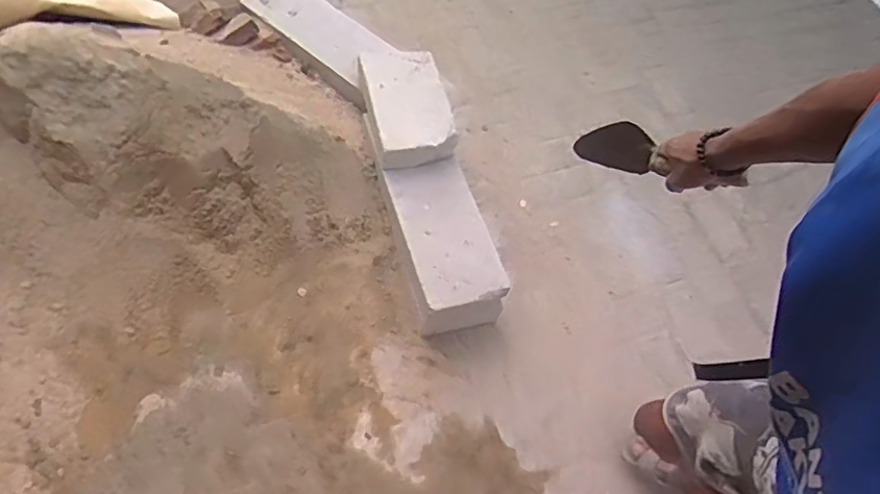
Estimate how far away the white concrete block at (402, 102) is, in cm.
150.9
